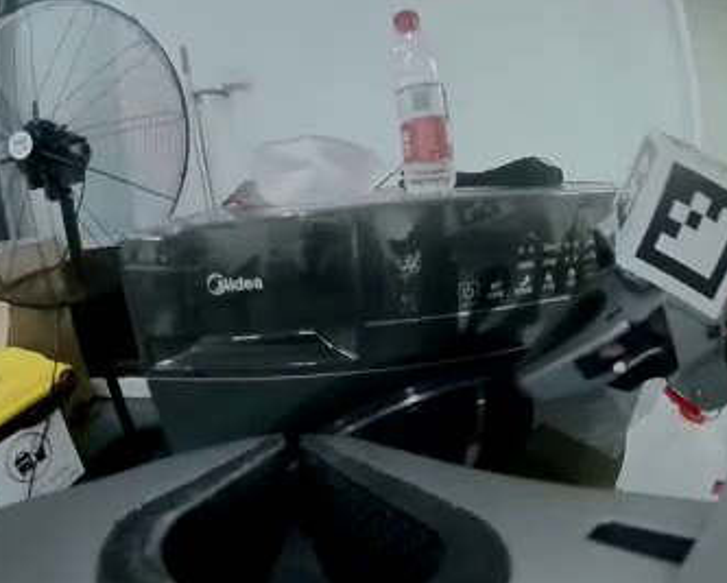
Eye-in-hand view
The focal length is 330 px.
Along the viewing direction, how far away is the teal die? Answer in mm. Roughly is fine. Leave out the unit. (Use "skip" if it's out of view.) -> skip
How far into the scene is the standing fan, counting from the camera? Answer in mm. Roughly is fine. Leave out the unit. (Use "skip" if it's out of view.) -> 519
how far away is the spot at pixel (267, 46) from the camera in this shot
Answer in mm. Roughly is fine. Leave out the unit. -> 790
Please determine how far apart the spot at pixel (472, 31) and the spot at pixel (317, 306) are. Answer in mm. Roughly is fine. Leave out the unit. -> 1116
